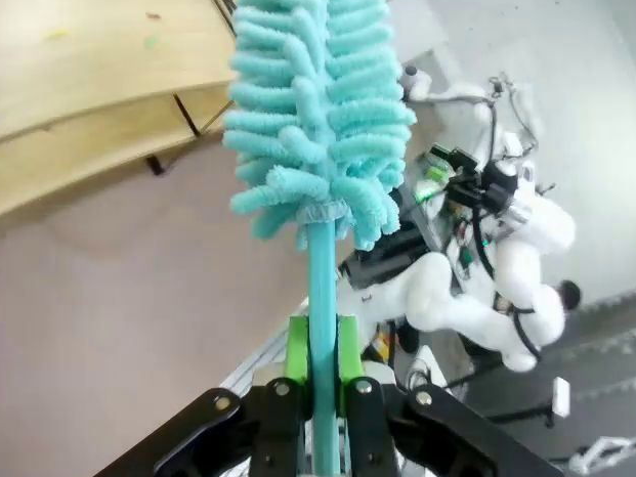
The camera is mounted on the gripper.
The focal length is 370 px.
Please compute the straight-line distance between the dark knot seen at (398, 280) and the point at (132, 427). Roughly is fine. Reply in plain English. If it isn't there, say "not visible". not visible
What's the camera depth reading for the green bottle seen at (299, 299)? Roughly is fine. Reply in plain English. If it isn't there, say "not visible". not visible
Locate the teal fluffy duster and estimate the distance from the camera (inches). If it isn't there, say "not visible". (318, 107), 4 in
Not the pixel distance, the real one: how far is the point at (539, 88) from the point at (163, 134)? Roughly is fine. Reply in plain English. It comes to 127 in.
